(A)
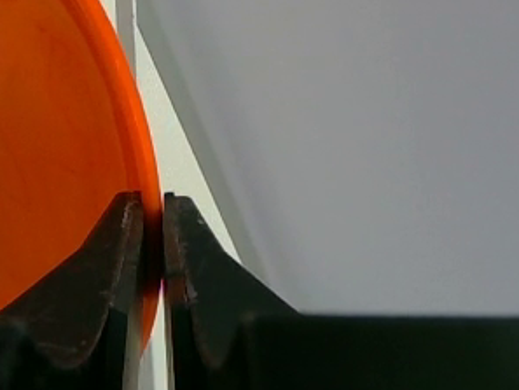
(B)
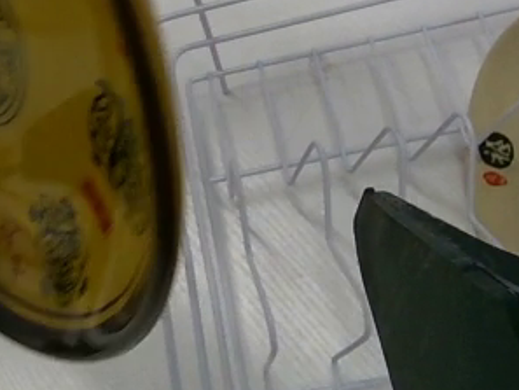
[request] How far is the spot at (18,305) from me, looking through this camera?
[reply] about 14.9 centimetres
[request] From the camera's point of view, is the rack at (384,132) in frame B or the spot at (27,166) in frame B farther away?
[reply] the rack at (384,132) in frame B
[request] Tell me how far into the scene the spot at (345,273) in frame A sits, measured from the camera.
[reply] about 61.3 centimetres
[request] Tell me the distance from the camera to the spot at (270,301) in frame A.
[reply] about 8.9 centimetres
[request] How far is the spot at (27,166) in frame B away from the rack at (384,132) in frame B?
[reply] about 27.3 centimetres
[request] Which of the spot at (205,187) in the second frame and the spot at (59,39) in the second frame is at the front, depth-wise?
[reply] the spot at (59,39) in the second frame
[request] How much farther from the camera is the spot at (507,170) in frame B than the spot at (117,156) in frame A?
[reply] 18.5 centimetres
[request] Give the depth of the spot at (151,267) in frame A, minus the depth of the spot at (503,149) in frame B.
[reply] -24.2 centimetres
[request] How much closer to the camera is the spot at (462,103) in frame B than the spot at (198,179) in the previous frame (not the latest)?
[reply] 14.4 centimetres
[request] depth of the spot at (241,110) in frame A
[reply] about 52.5 centimetres
